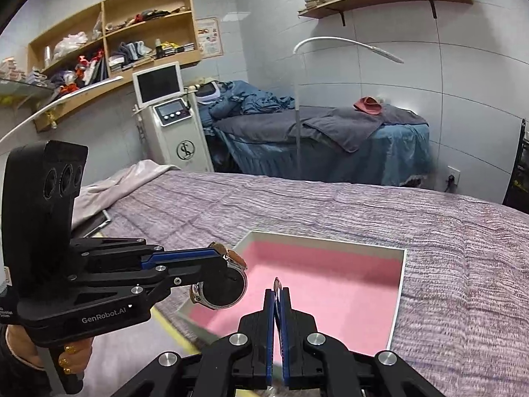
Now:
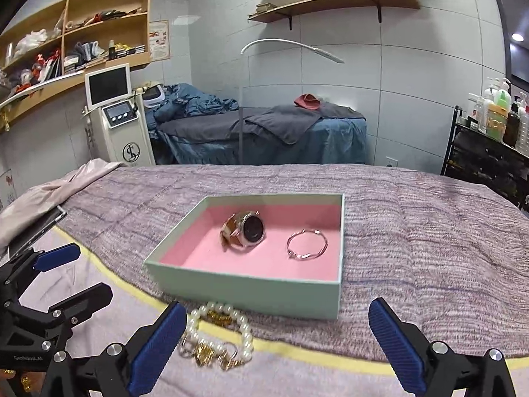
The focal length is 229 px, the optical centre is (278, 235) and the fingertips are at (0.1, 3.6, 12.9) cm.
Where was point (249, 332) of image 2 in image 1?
out of view
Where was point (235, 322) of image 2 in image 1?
[264, 388]
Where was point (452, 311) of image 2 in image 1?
out of view
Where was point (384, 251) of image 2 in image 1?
[439, 324]
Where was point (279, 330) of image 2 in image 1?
out of view
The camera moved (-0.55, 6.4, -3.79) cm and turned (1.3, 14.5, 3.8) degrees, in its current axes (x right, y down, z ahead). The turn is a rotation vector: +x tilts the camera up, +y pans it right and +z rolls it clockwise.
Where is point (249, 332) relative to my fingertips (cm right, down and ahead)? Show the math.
Match in image 1: out of view, so can't triangulate
Depth by eye ≈ 18.5 cm
Right of the camera ≈ -2.5 cm
Down from the camera ≈ 8.3 cm
From the fingertips = (right, down, depth) − fingertips = (-2.5, 8.3, 18.5) − (0.1, 3.6, 12.9) = (-2.6, 4.7, 5.6) cm
Between the fingers? no
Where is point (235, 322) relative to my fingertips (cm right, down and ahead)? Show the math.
Match in image 1: (264, 388)
Lens distortion: too large to triangulate
Depth by eye ≈ 20.3 cm
Right of the camera ≈ -4.1 cm
Down from the camera ≈ 8.2 cm
From the fingertips = (right, down, depth) − fingertips = (-4.1, 8.2, 20.3) − (0.1, 3.6, 12.9) = (-4.2, 4.6, 7.4) cm
Between the fingers? no
